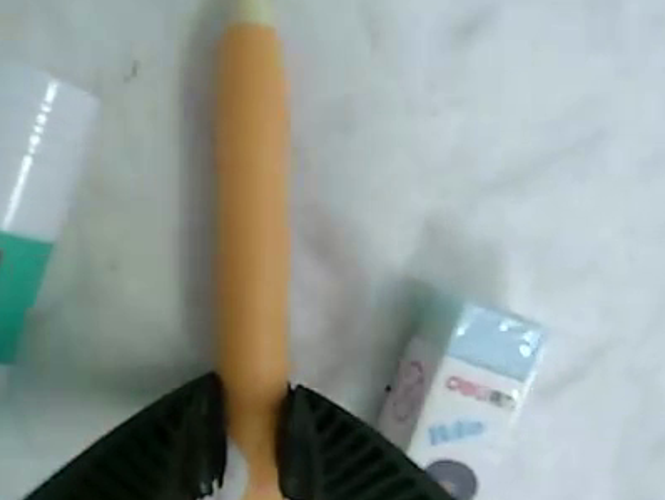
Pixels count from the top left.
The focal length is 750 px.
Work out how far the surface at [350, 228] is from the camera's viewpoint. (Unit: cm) 12.8 centimetres
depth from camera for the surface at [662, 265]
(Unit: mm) 143 millimetres
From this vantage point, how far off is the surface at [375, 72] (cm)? 12.6 centimetres
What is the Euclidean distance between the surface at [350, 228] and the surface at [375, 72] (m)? 0.026 metres
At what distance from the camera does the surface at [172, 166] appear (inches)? 4.7 inches
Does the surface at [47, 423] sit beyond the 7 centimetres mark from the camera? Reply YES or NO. YES
